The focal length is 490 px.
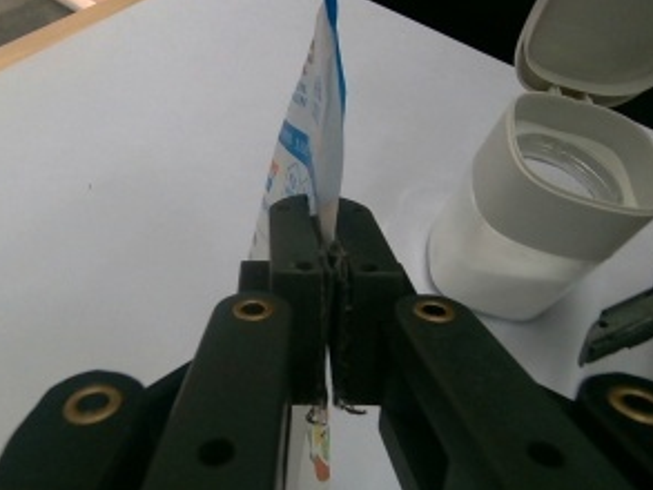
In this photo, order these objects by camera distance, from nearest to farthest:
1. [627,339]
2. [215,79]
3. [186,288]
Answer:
[627,339] < [186,288] < [215,79]

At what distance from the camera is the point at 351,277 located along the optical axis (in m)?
0.09

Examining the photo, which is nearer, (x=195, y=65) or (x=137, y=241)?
(x=137, y=241)

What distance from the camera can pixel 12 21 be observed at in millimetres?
1408

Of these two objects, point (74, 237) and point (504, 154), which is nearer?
point (504, 154)

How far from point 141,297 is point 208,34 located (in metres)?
0.26

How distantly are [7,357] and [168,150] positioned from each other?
0.16 meters

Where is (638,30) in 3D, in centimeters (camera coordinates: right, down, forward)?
(14.9, -10.3, 24.5)

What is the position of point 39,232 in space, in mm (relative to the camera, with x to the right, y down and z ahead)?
(-165, -7, 264)

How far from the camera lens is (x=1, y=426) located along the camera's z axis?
20.2cm

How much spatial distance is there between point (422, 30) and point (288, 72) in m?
0.17

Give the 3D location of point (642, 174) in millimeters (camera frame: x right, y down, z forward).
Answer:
(153, -34, 249)

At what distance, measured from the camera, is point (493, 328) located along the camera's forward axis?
11.55 inches

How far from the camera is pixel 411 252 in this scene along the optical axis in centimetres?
31.5

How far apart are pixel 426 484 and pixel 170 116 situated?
12.84 inches

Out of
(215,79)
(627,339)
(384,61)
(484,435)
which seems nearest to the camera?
(484,435)

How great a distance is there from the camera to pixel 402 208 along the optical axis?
0.34 m

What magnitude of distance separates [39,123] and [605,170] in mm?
346

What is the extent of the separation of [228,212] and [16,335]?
13.5 centimetres

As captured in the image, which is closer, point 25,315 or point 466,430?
point 466,430

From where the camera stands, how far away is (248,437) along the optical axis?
0.05m

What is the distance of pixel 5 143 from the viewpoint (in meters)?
0.30

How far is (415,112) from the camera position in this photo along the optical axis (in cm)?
40.5
